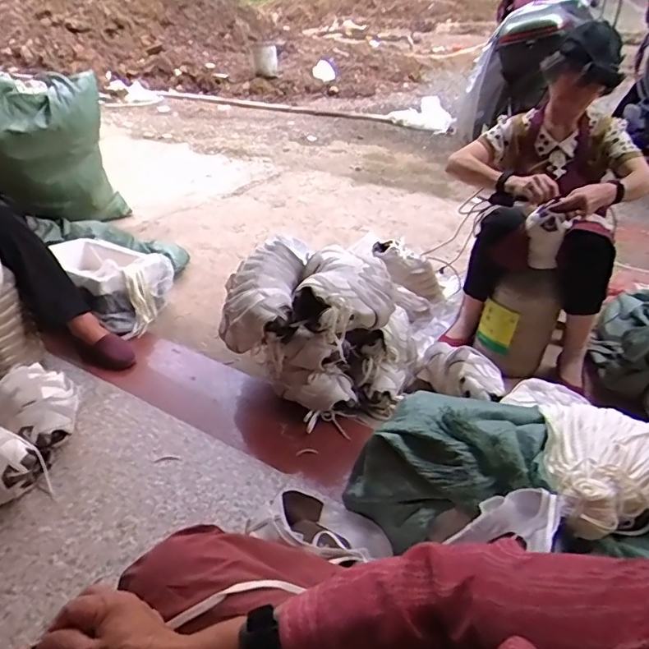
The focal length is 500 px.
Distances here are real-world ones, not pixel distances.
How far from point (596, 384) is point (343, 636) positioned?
53.43 inches

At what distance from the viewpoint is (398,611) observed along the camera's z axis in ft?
1.166

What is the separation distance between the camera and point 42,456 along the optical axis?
1.045m

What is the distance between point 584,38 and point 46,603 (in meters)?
1.835

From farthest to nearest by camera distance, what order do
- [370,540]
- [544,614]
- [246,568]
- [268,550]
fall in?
[370,540] → [268,550] → [246,568] → [544,614]

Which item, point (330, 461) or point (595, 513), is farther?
point (330, 461)

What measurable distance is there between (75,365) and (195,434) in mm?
446

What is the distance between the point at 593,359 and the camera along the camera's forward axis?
163.2 centimetres

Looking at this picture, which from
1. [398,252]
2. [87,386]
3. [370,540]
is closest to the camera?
[370,540]

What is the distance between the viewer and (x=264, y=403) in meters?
1.258

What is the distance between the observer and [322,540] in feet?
2.840

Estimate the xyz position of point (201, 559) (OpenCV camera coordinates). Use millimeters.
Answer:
(-121, 232, 491)

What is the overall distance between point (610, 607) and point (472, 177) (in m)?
1.496

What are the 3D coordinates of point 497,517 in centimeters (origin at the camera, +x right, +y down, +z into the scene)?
(26.4, 29.6, 75.9)

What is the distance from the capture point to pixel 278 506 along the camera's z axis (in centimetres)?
88.7

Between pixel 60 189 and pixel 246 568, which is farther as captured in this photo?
pixel 60 189

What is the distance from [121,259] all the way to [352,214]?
4.573 ft

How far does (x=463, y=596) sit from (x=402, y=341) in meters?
0.911

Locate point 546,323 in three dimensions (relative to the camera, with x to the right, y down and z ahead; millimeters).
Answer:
(652, -4, 1456)

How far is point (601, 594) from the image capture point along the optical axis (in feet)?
0.891

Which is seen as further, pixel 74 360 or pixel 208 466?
pixel 74 360

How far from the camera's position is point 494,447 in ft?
2.712

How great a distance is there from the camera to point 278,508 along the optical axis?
883 mm
